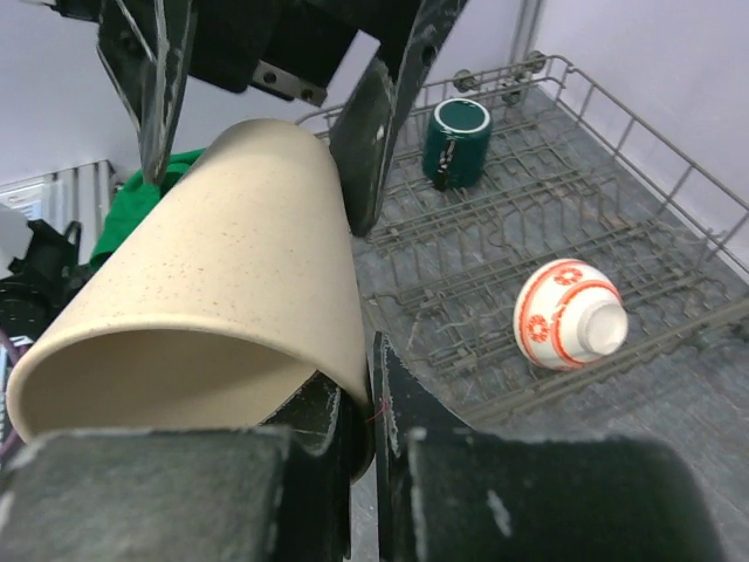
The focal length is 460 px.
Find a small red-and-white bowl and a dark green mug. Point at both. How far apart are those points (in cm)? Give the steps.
Small red-and-white bowl: at (570, 322), depth ~ 41.1 cm
Dark green mug: at (459, 131), depth ~ 56.6 cm
Gap in the image plane ~ 23.4 cm
Depth gap = 56.6 - 41.1 = 15.5 cm
Straight-line distance = sqrt(gap in the image plane**2 + depth gap**2) = sqrt(23.4**2 + 15.5**2) = 28.1 cm
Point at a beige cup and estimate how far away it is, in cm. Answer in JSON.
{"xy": [225, 301], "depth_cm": 9.0}
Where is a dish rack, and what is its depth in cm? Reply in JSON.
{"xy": [583, 182], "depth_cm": 64.0}
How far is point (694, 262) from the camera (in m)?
0.56
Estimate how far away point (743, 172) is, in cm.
53.1
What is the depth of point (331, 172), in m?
0.18
